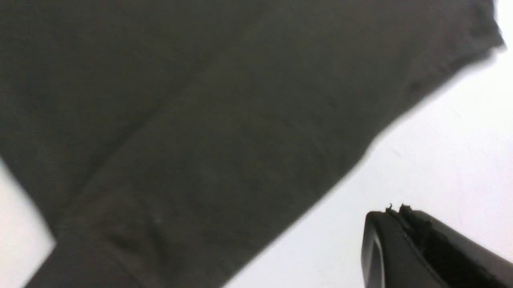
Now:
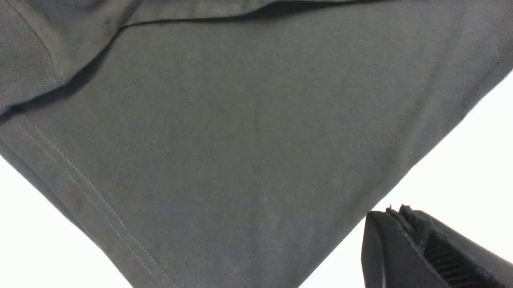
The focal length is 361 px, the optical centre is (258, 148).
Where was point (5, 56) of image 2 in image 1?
out of view
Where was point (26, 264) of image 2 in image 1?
out of view
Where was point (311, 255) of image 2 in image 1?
[240, 241]
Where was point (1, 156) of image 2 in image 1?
out of view
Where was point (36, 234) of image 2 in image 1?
out of view
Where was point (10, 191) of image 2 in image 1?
out of view
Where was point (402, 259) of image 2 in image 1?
on the gripper
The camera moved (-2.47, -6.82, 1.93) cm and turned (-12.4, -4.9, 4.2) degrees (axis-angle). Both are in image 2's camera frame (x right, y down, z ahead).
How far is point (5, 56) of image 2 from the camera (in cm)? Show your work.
In image 1: out of view, so can't triangulate
Depth ≈ 24.9 cm
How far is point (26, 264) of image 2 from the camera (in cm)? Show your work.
In image 1: out of view, so can't triangulate
Depth ≈ 24.8 cm
